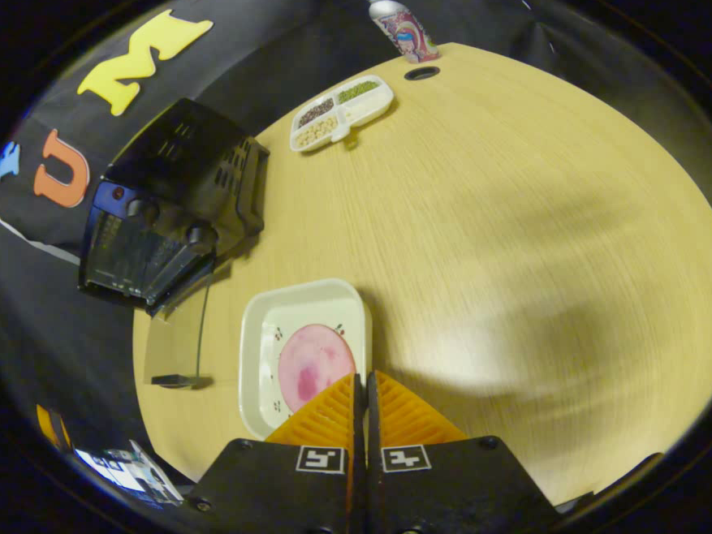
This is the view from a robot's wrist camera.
Prompt: How far from the camera would you say the white plate at [262, 333] is?
(A) 0.22m
(B) 0.07m
(C) 0.12m
Response: A

Prompt: whats closer to the camera the white divided tray at [343, 110] or pixel [530, 122]
(A) the white divided tray at [343, 110]
(B) pixel [530, 122]
Response: B

Prompt: Estimate the distance from the camera to pixel [420, 374].
(A) 0.06m
(B) 0.09m
(C) 0.15m
(D) 0.04m
Response: C

Prompt: depth check: pixel [440, 316] vs pixel [252, 358], which is farther
(A) pixel [252, 358]
(B) pixel [440, 316]
Response: A

Prompt: Between pixel [348, 286] and pixel [275, 325], how much farther out is the latter?
(A) 0.19m
(B) 0.05m
(C) 0.37m
(D) 0.10m
Response: B

